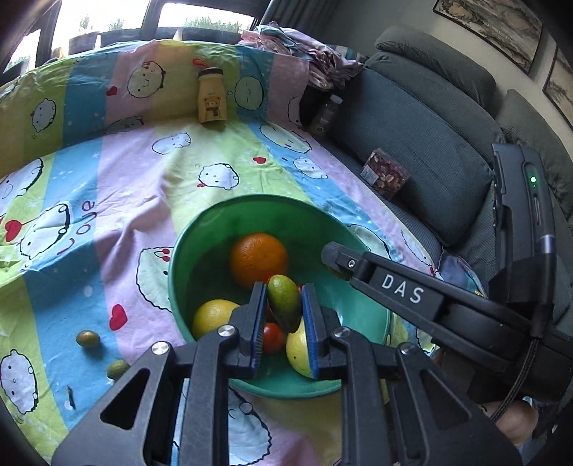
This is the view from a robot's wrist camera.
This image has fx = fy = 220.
1. How far does the camera sit from the spot at pixel (249,268) in centimetres? Answer in a sentence.
The camera sees the spot at pixel (249,268) at a depth of 21.1 centimeters.
2. Depth check: which is nearer the camera, the green bowl near (179,272) or the bedsheet near (107,179)? Answer in a sentence.
In the comparison between the green bowl near (179,272) and the bedsheet near (107,179), the closer to the camera is the green bowl.
3. The spot at pixel (367,158) is how far from the camera in centimetres? Answer in a sentence.
From the lens, the spot at pixel (367,158) is about 62.3 centimeters away.
4. Checking: how far is the spot at pixel (167,92) from my camera right now in centimetres? Answer in a sentence.
Along the camera's viewing axis, the spot at pixel (167,92) is 37.3 centimeters out.
5. is the spot at pixel (354,235) further away than 10 centimeters from cam
yep
6. Give me the depth of the spot at pixel (310,228). (Unit: centimetres) Answer in a sentence.
The distance between the camera and the spot at pixel (310,228) comes out to 26.6 centimeters.
7. Please determine whether the spot at pixel (309,229) is closer to the camera than the spot at pixel (176,156).
yep
